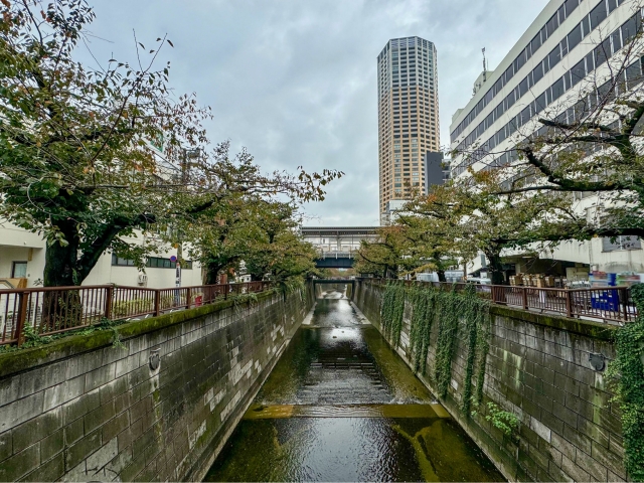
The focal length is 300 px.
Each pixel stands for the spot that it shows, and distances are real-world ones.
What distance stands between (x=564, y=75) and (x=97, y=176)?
26.3 meters

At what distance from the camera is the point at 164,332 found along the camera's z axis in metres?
7.68

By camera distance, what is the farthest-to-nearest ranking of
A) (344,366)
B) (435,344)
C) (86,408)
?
(344,366), (435,344), (86,408)

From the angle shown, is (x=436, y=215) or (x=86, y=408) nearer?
(x=86, y=408)

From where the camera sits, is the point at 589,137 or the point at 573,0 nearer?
the point at 589,137

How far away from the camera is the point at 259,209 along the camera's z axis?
294 inches

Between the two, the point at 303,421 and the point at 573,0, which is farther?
the point at 573,0

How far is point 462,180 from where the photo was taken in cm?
939

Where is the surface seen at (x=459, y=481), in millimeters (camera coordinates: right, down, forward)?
(3852, 6731, 8289)

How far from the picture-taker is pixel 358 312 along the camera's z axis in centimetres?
5000

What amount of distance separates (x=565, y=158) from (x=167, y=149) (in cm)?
907

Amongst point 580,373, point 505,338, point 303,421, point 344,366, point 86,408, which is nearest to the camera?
point 86,408

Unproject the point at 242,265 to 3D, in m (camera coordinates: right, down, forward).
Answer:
(-6.89, 2.04, 25.45)

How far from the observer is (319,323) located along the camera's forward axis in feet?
122

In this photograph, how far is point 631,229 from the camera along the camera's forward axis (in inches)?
253

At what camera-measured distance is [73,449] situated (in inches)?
185

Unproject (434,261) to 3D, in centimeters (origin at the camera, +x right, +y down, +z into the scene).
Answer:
(714, 125, 1880)

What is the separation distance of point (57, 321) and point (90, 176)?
8.71 feet

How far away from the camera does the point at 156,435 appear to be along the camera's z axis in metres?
6.80

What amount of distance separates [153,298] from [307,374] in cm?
1198

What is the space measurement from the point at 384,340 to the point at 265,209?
2263 cm

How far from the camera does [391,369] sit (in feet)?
60.4

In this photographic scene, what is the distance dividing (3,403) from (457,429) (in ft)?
41.6
